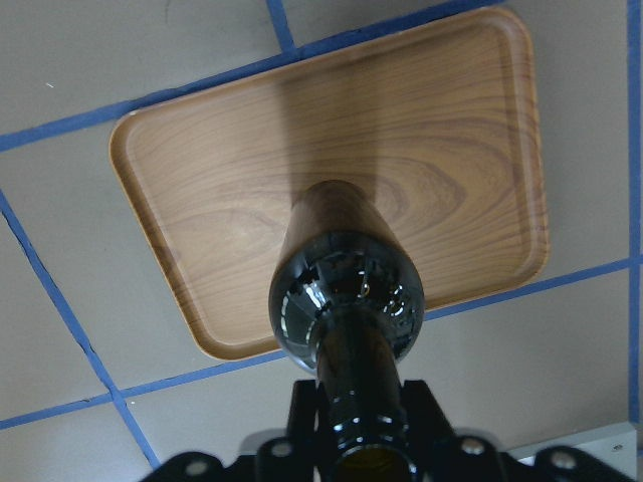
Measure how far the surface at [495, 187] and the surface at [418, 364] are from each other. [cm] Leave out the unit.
18.0
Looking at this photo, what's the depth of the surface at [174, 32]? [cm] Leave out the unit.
31.4
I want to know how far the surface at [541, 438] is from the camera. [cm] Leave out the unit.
48.7
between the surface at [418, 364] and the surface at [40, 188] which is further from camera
surface at [418, 364]
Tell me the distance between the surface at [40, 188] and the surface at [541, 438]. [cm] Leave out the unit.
52.4
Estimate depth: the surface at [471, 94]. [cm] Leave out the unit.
34.0
